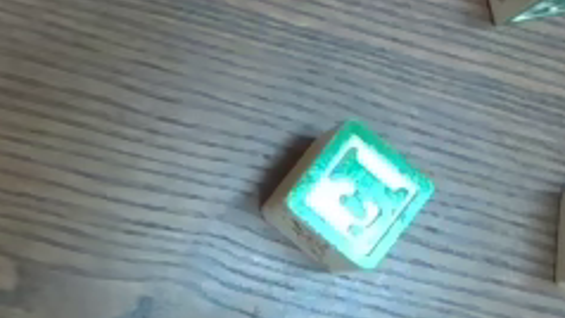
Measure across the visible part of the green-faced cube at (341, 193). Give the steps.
Real size ≈ 3.3 cm
Opposite edges: (300, 160), (397, 240)
Size in pixels = sqrt((397 - 300)^2 + (240 - 160)^2) = 126 px
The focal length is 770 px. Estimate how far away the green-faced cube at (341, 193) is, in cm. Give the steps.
Distance = focal length * real size / size in pixels = 770 * 3.3 / 126 = 20.2 cm
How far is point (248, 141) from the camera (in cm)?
23.1
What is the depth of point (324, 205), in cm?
20.0
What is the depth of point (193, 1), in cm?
23.1
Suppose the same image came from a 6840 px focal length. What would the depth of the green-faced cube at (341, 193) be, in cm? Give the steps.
Distance = focal length * real size / size in pixels = 6840 * 3.3 / 126 = 179.1 cm
